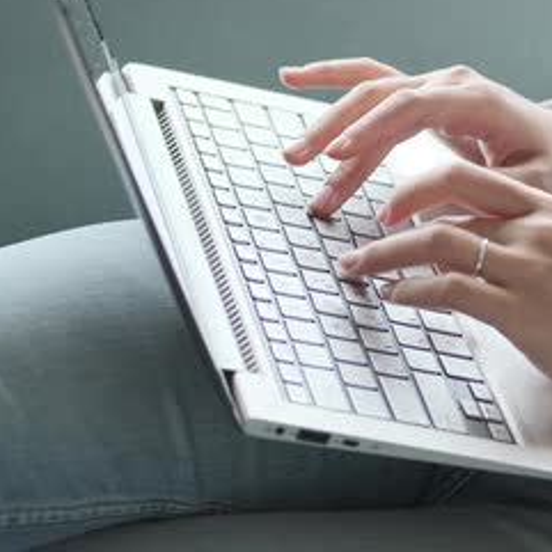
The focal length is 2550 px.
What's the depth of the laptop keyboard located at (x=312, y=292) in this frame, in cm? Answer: 115.3 cm
